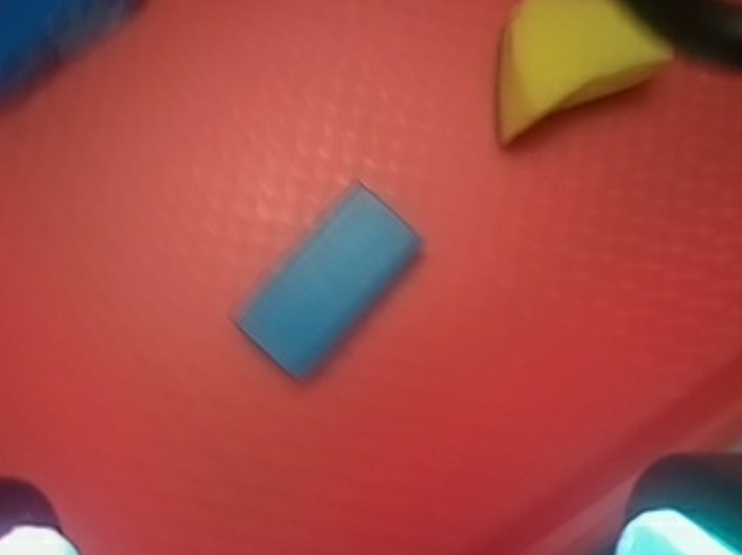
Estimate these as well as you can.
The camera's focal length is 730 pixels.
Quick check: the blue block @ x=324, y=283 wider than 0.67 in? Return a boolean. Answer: true
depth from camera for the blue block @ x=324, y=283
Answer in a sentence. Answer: The depth of the blue block @ x=324, y=283 is 23.5 cm.
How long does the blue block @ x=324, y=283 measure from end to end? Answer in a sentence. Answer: In real life, the blue block @ x=324, y=283 is about 6.1 cm long.
